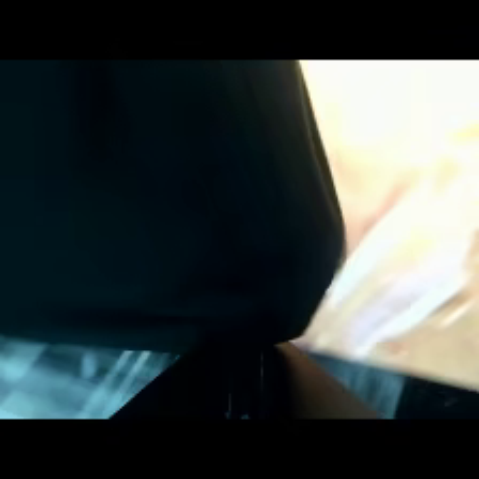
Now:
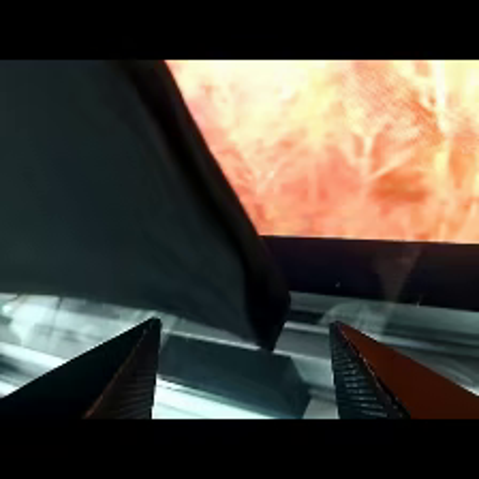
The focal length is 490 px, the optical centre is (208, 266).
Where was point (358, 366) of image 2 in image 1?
on the gripper
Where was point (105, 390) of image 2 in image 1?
on the gripper
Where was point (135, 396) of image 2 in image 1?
moved
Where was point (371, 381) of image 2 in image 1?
on the gripper
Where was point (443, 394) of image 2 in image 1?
on the gripper
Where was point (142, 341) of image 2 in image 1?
on the gripper
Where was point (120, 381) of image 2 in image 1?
on the gripper
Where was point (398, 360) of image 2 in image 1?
on the gripper
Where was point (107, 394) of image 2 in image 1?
on the gripper
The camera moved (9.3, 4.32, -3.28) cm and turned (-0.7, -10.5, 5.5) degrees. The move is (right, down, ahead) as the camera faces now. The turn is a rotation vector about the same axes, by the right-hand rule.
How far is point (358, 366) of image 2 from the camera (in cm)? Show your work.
Match in image 1: it moves with the camera, so can't triangulate
Estimated depth ≈ 14.3 cm
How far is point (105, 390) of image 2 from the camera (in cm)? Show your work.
Match in image 1: it moves with the camera, so can't triangulate
Estimated depth ≈ 13.1 cm
